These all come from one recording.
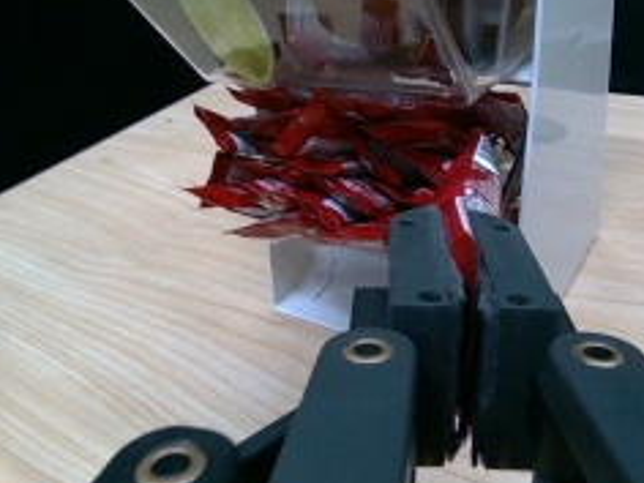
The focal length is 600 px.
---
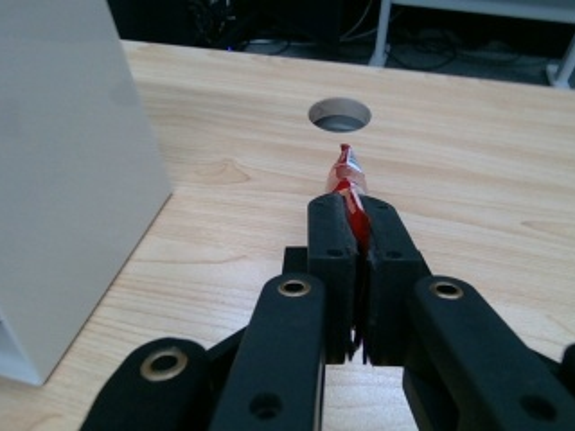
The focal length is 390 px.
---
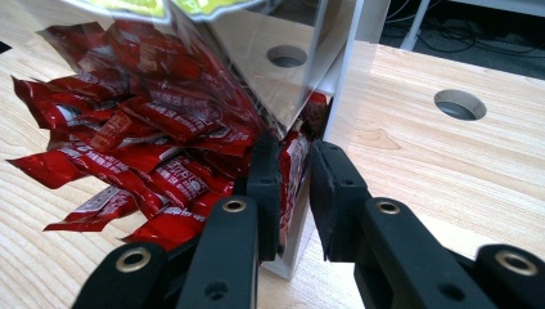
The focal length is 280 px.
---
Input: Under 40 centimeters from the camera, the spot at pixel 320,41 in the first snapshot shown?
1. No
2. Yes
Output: 2. Yes
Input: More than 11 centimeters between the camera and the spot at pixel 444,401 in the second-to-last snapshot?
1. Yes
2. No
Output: 2. No
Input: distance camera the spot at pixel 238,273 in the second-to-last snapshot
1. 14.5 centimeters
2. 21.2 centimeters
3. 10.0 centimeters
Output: 2. 21.2 centimeters
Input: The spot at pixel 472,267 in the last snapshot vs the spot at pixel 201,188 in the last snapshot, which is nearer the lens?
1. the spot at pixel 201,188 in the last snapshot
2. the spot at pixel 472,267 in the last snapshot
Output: 2. the spot at pixel 472,267 in the last snapshot
